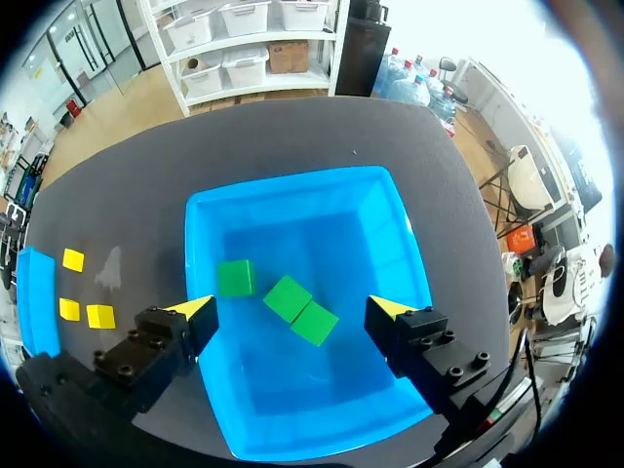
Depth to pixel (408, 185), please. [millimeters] 238
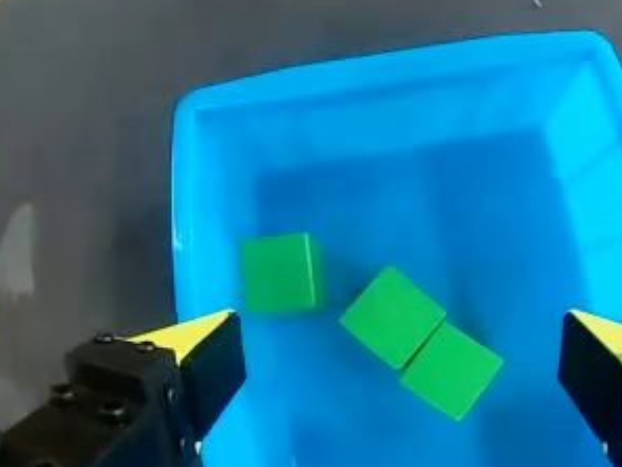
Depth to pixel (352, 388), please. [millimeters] 191
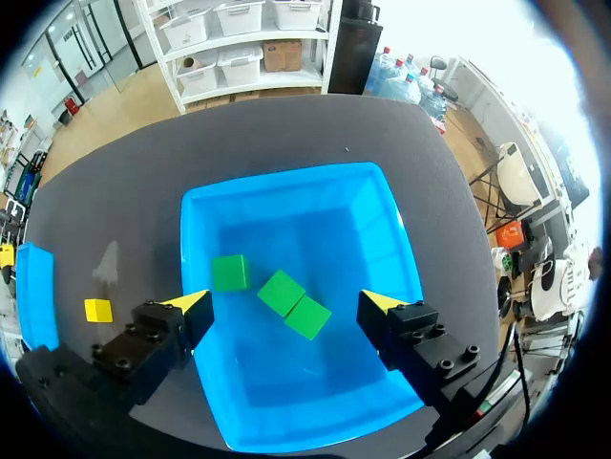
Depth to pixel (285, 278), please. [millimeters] 160
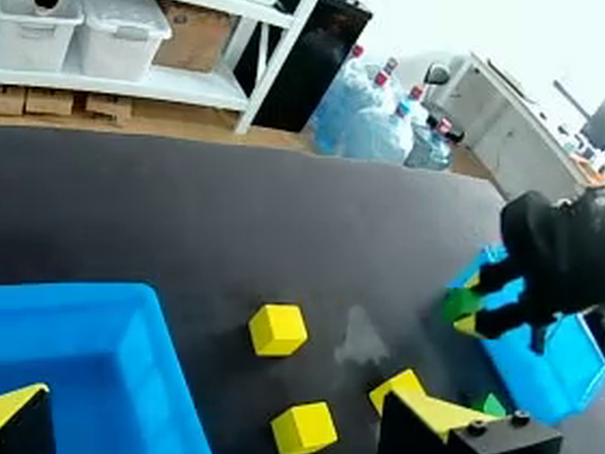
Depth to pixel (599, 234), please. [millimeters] 302
